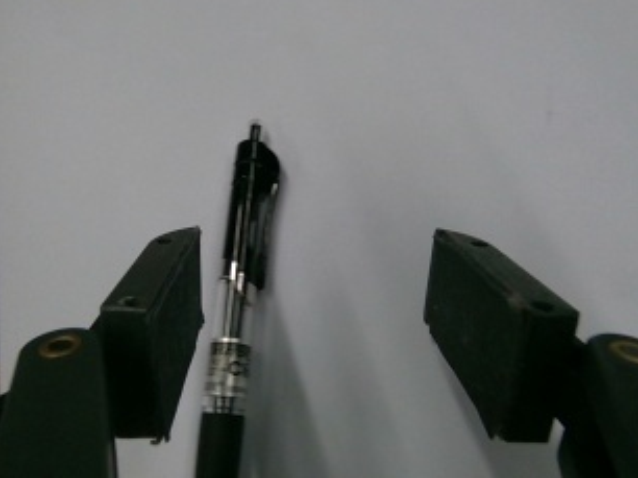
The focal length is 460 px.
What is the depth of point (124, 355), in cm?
7.1
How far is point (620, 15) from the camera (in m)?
0.174
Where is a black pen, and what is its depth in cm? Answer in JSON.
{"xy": [257, 165], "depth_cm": 15.0}
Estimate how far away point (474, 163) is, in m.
0.153
